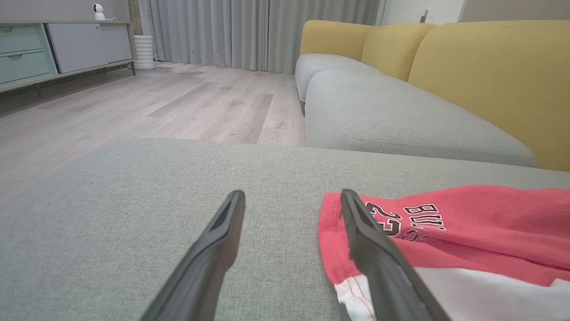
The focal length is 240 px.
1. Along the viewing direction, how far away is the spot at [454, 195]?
roughly 0.21 metres
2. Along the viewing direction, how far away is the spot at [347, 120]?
roughly 0.65 metres
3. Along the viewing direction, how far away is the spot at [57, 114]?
roughly 1.45 metres
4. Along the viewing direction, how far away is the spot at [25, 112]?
roughly 1.45 metres
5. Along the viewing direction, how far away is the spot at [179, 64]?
roughly 3.35 metres
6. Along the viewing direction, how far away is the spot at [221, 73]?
roughly 3.04 metres
